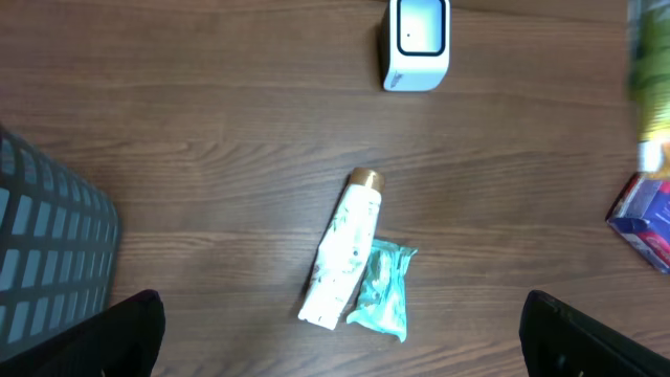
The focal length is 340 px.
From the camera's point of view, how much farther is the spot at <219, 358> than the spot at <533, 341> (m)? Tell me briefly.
Something like 0.338 m.
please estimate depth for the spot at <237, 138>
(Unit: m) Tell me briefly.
It's roughly 0.478 m from the lens.
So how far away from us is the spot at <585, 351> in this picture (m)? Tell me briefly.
0.066 m from the camera.
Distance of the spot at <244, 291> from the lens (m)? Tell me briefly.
Maybe 0.439 m.
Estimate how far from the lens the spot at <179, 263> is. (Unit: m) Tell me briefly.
Somewhere near 0.434 m.
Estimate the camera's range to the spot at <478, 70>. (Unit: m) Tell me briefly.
0.563 m or so.
